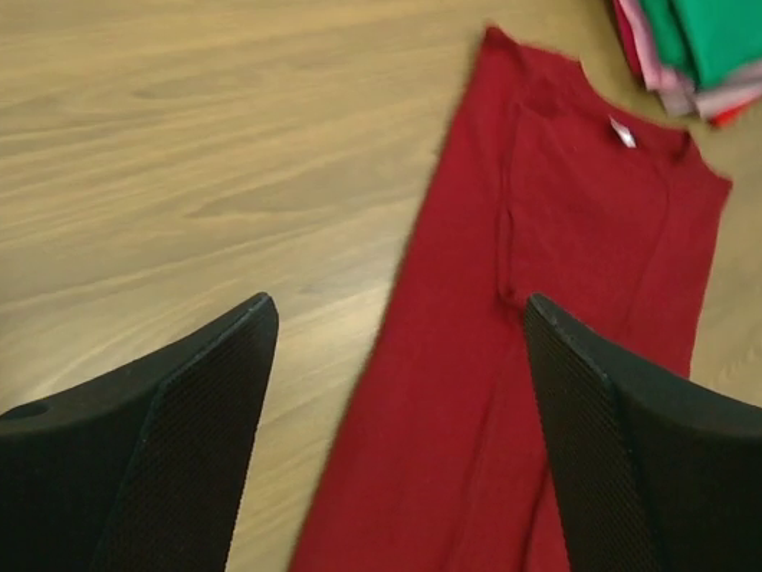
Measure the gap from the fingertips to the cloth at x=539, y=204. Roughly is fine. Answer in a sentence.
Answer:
Measured at the fingertips, my distance to the cloth at x=539, y=204 is 34 centimetres.
